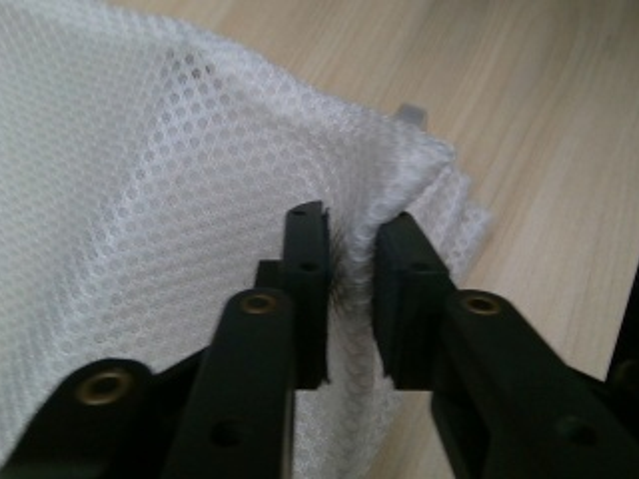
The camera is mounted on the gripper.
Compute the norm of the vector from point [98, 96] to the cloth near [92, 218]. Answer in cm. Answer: 5.0
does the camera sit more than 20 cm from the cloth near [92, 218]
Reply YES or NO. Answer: NO
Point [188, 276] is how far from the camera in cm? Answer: 14.6
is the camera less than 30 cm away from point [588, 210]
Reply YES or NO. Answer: YES
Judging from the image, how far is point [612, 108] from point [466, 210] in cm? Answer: 7.9
